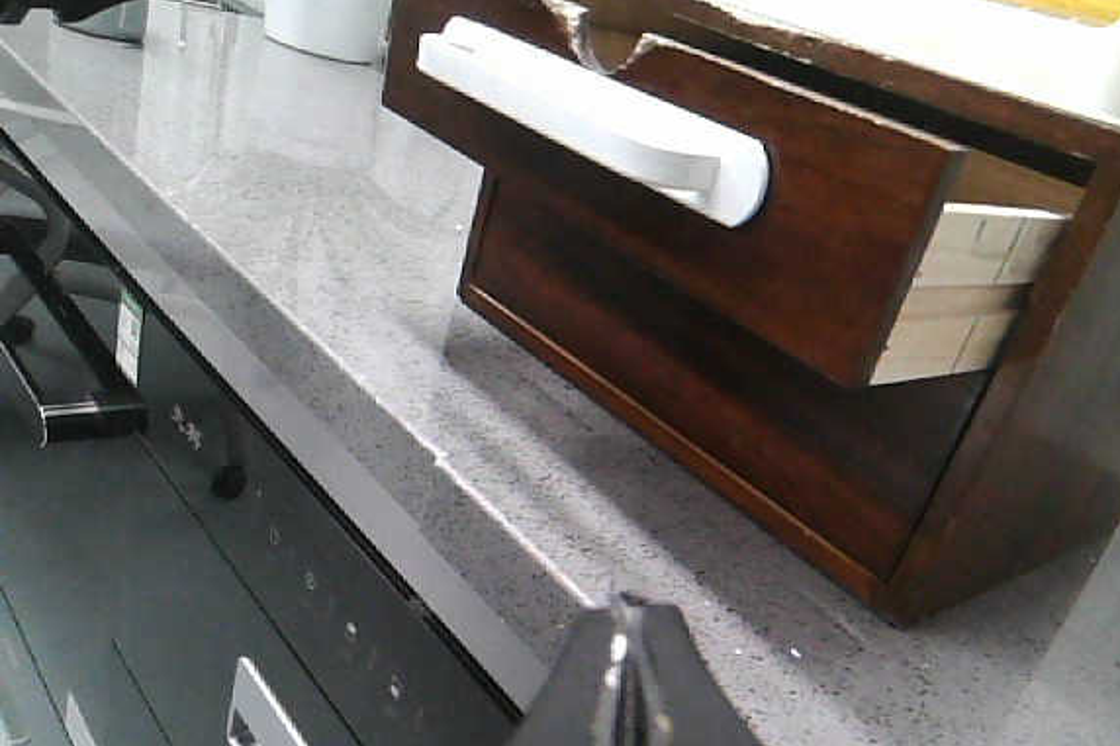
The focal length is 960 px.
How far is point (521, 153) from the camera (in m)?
0.416
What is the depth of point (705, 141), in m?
0.329
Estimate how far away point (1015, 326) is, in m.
0.358
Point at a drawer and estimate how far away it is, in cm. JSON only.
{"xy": [889, 253], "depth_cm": 29.4}
